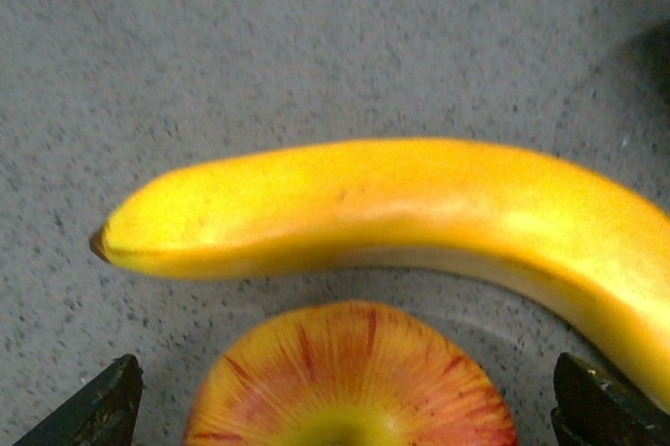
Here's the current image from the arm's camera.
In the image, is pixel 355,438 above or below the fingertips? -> below
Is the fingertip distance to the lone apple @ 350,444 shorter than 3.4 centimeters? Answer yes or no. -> yes
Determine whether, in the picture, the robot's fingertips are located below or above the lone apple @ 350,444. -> above
